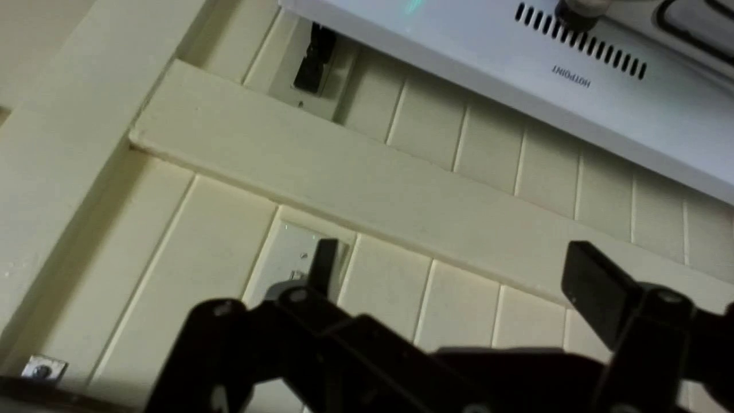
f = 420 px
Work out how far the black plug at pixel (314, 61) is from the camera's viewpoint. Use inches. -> 18.6 in
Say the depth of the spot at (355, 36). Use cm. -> 41.9 cm
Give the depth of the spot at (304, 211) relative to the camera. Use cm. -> 42.2 cm
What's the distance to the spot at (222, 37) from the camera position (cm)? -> 48.3 cm
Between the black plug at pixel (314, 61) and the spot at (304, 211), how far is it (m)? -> 0.176 m
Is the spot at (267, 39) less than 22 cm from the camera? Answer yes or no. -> No
